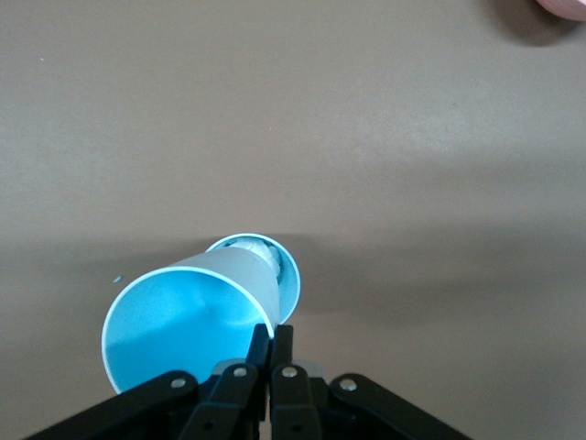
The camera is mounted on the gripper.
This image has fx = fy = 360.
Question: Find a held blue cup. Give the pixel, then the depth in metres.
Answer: x=188, y=316, 0.212 m

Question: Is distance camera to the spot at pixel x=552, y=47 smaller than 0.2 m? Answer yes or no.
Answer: No

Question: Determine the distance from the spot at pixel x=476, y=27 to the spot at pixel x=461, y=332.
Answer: ~0.296 m

